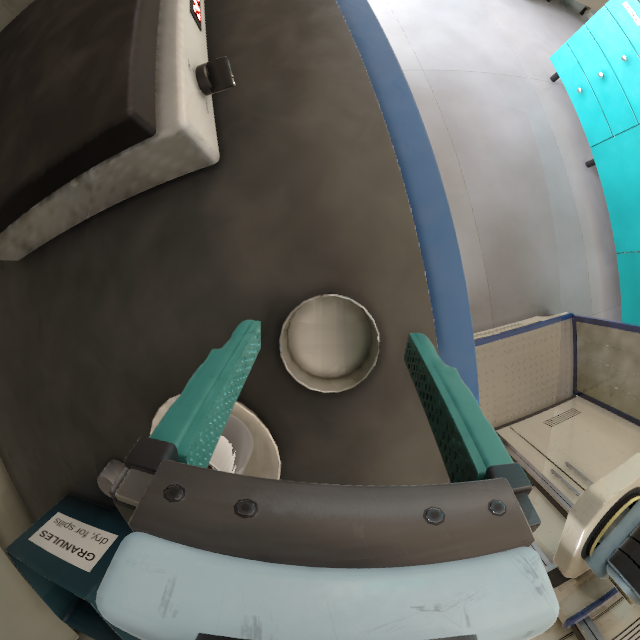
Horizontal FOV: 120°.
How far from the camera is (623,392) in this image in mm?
633

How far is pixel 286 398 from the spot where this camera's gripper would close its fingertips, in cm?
8.5

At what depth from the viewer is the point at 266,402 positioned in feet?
0.752

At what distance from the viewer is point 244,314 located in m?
0.222

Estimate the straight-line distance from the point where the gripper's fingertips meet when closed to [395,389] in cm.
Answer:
8.7

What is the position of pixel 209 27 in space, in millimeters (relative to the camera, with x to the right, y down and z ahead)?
(-110, -292, 192)

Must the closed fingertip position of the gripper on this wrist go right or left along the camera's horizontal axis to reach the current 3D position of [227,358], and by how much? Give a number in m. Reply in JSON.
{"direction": "left", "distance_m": 0.046}

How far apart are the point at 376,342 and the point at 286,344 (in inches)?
2.50

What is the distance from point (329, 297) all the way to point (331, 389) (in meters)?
0.065

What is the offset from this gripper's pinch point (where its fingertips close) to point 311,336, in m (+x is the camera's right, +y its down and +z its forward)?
(-0.014, 0.001, 0.054)

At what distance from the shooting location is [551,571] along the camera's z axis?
0.295 m

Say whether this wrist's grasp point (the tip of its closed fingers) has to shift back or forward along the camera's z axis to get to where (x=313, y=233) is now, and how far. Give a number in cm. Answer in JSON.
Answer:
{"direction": "forward", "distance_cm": 4.7}

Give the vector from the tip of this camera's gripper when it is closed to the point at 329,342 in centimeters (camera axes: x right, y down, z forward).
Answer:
(-0.1, 0.5, 5.4)

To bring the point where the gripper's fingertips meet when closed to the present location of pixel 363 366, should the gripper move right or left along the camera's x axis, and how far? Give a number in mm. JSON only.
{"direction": "right", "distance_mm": 23}

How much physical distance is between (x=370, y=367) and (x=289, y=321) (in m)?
0.066

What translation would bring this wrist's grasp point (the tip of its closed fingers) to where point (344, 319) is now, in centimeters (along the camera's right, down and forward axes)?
(1.0, -1.2, 5.2)

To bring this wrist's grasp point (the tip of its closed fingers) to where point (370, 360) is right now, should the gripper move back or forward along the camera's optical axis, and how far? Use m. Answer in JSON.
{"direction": "forward", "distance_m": 0.038}

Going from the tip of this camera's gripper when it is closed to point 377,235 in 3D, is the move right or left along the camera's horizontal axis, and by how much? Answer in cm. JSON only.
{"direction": "right", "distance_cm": 3.4}

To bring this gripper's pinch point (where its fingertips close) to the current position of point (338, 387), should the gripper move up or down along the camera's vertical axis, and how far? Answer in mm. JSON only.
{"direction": "down", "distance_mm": 34}

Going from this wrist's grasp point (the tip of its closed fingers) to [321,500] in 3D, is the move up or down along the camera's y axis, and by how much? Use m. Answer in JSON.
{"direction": "down", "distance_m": 0.024}
